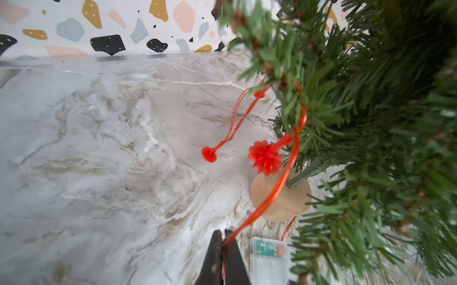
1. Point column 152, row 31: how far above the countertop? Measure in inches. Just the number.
1.1
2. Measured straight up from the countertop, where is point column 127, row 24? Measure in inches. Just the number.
1.6
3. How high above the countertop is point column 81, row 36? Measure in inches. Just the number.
0.7
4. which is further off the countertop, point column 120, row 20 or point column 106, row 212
point column 120, row 20
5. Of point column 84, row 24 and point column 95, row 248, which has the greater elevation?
point column 84, row 24
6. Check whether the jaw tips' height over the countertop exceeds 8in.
Nope
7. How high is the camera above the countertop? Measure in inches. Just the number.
8.6
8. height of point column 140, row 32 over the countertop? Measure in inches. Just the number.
1.0
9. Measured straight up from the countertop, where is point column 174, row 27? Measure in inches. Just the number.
1.4
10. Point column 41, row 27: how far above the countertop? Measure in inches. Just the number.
1.2
